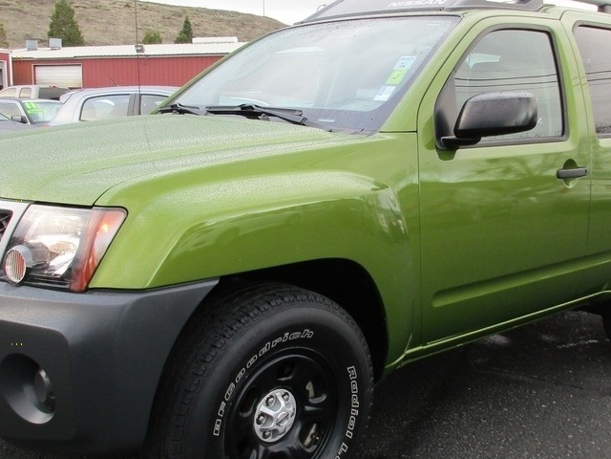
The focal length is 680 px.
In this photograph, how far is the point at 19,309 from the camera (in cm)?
175

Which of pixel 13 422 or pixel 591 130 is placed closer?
pixel 13 422

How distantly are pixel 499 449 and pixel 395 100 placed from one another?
1457mm

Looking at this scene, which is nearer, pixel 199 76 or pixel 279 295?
pixel 279 295

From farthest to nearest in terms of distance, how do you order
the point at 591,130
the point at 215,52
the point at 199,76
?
the point at 215,52 > the point at 199,76 > the point at 591,130

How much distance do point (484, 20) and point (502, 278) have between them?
3.43 ft

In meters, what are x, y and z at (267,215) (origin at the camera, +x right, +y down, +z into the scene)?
(-0.11, -0.04, 1.97)

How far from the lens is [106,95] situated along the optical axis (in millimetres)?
8310

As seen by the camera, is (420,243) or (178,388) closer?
(178,388)

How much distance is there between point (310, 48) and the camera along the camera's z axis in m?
3.11

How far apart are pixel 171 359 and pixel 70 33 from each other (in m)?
81.2

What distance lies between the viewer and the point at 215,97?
3.17m

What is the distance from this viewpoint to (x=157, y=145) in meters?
2.27

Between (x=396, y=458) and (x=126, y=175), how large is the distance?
1556mm

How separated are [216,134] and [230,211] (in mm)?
610

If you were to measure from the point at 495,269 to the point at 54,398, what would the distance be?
1.71 metres

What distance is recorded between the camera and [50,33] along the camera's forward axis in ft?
243

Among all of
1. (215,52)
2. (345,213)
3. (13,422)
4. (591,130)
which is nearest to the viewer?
(13,422)

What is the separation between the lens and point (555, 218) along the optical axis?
2.87 m

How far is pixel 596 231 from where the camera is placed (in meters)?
3.10

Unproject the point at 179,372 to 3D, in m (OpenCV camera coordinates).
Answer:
(-0.35, 0.39, 1.88)

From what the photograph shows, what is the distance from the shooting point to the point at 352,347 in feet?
7.21

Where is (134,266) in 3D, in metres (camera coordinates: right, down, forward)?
(-0.44, 0.09, 1.76)
